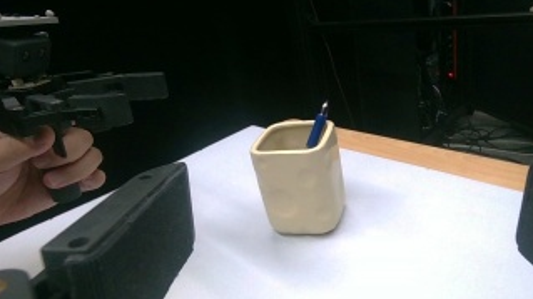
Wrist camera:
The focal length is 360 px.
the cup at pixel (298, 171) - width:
0.090m.
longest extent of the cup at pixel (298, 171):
0.131m.
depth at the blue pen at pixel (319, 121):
0.411m.
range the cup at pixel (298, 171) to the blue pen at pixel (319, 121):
0.077m.
